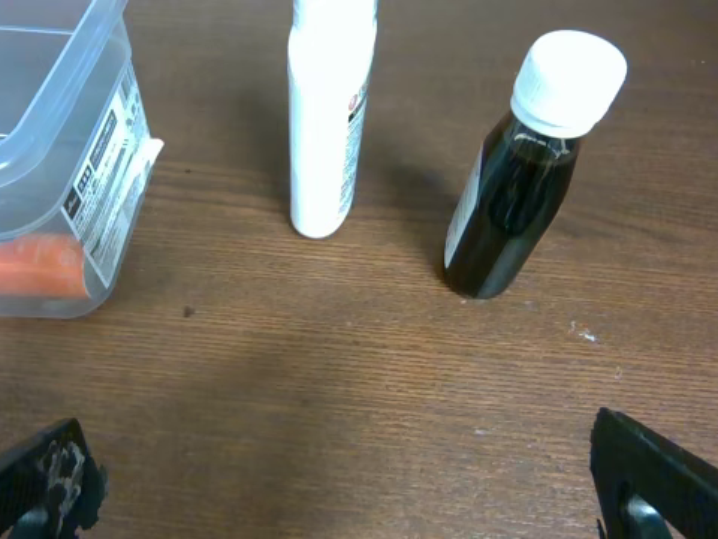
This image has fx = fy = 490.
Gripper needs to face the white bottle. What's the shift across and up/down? Right by 0 centimeters, up by 4 centimeters.
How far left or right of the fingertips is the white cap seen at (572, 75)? Right by 8 centimeters.
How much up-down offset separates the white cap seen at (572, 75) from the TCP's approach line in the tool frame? Up by 6 centimeters.
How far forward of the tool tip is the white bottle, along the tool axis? Roughly 12 centimeters.
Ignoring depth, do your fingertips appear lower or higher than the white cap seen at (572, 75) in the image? Lower.
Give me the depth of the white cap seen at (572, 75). Roughly 15 centimeters.
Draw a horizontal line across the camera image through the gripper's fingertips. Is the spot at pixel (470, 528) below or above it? Below.
